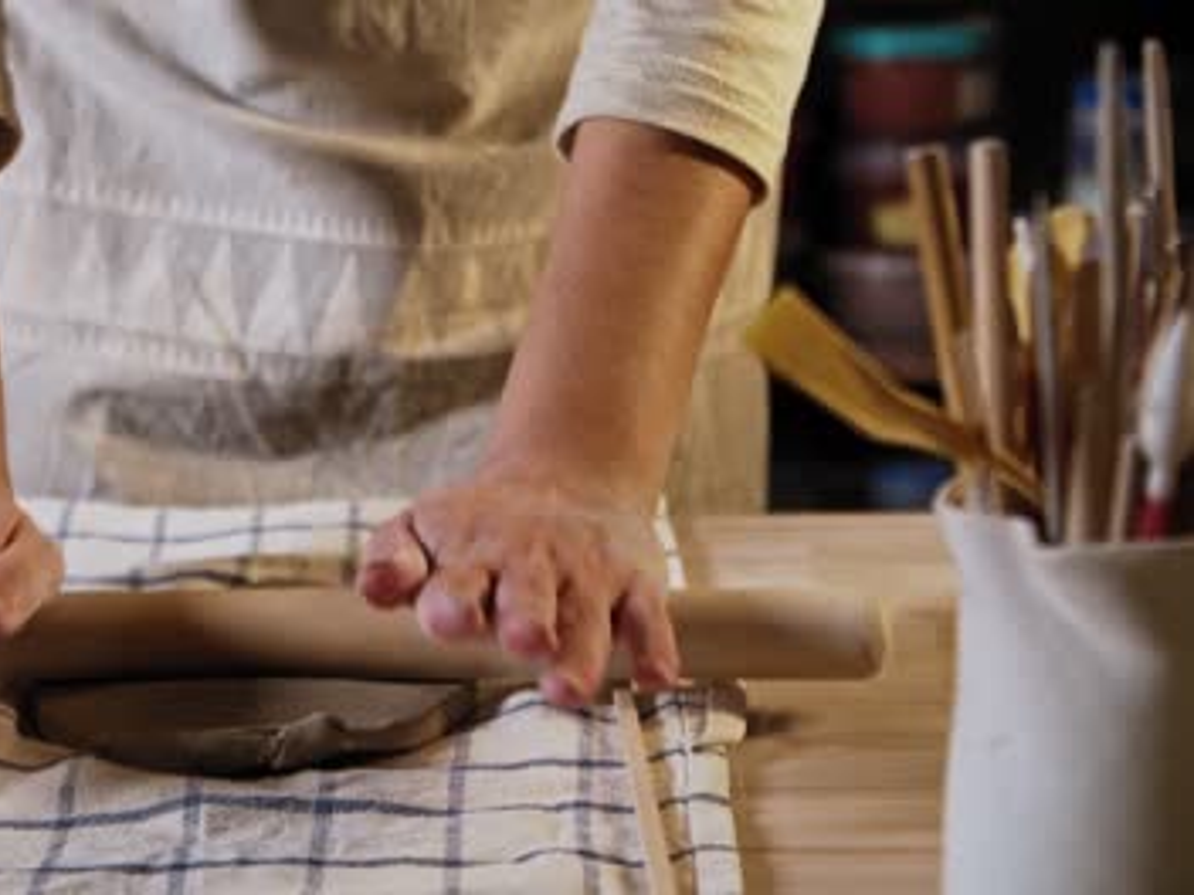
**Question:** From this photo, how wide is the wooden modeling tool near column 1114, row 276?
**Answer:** 8 mm

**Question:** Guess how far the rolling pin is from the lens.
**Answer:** 1302 mm

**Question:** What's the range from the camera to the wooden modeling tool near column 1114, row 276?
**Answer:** 1003 mm

